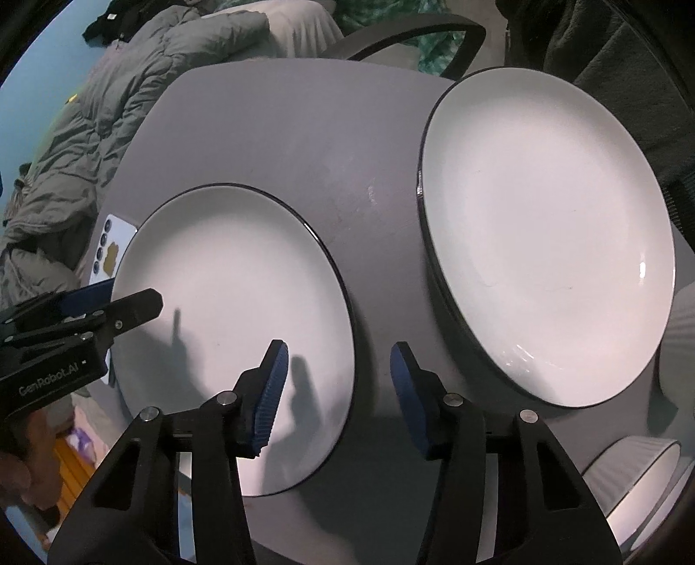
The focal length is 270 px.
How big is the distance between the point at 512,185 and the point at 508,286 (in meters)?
0.051

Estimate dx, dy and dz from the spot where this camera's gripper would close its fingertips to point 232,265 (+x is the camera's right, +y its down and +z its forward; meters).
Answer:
(-0.059, -0.045, 0.012)

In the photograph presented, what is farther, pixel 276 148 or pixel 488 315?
pixel 276 148

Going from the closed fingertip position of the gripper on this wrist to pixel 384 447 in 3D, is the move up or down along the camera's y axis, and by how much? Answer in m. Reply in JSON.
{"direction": "down", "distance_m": 0.054}

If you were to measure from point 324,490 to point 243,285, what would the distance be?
133mm

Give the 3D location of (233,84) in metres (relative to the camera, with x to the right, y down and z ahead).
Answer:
(-0.087, -0.165, 0.170)

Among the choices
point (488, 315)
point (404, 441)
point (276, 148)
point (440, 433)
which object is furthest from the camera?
point (276, 148)

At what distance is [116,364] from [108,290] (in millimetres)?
52

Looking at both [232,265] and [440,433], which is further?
[232,265]

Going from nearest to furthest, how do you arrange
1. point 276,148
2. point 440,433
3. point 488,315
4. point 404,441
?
point 440,433
point 488,315
point 404,441
point 276,148

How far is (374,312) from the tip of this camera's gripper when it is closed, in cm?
2.7

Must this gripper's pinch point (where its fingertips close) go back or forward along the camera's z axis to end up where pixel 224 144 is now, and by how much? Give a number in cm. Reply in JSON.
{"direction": "forward", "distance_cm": 3.3}

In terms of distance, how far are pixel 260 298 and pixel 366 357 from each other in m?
0.062

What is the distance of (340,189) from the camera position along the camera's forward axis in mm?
141

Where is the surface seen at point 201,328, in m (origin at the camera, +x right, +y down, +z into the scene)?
(-0.081, 0.029, 0.145)

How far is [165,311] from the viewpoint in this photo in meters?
0.149

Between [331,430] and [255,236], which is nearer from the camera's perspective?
[331,430]

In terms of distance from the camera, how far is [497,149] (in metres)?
0.105

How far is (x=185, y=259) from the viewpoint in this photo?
0.146 meters

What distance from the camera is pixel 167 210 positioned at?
0.130 m

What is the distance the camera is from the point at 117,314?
0.326 feet

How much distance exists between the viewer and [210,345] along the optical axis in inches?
5.65

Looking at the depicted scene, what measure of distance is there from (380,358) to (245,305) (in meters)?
0.077

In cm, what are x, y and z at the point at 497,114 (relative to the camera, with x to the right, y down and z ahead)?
(8.2, -8.4, 9.9)

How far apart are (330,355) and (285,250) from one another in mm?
53

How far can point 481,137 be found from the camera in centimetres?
10.4

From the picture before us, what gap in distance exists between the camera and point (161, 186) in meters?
0.172
